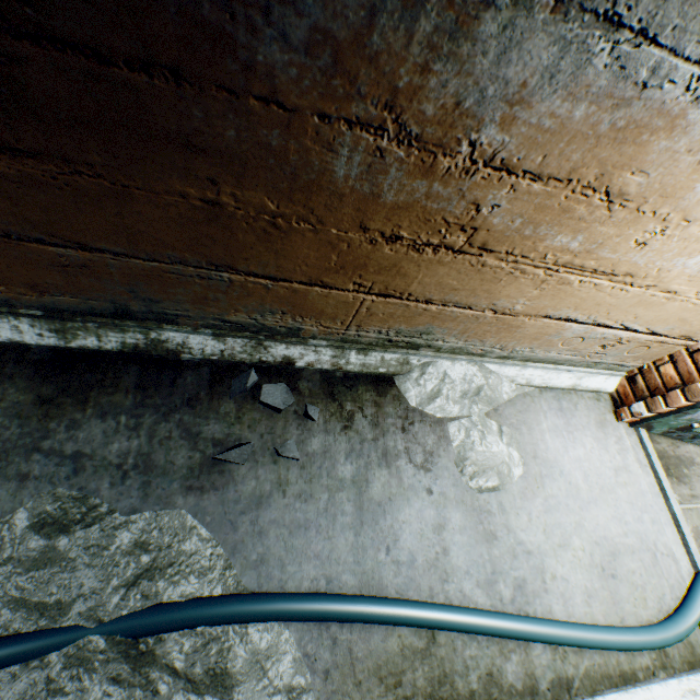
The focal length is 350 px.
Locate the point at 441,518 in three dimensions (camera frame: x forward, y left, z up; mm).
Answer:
(1772, -463, -856)

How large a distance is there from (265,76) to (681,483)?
3267 mm

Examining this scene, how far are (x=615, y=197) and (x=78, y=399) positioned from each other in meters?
2.20

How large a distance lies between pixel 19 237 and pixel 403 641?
2.10m

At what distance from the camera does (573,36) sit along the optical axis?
0.74 meters

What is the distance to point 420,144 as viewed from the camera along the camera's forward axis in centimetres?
93

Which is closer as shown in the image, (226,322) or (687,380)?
(226,322)

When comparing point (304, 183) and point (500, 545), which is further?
point (500, 545)

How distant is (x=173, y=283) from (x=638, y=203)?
5.47 ft

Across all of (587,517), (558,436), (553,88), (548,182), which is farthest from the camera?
(558,436)

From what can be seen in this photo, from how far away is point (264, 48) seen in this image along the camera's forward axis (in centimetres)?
73

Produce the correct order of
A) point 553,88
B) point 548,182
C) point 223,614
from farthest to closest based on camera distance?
point 223,614 → point 548,182 → point 553,88

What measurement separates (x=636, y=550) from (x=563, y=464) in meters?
0.58

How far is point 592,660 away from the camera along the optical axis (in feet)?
5.49

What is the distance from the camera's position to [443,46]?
0.74 m

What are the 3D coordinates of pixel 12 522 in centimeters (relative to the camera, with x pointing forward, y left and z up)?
(129, 125, -64)

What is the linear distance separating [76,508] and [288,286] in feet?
3.90

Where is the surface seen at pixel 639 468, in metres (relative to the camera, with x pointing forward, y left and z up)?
(2.30, -1.90, -0.78)

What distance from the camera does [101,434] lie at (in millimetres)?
1511

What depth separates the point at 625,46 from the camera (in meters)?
0.75

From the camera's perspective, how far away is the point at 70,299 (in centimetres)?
144

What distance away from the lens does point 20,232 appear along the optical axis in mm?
1126

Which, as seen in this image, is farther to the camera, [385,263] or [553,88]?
[385,263]
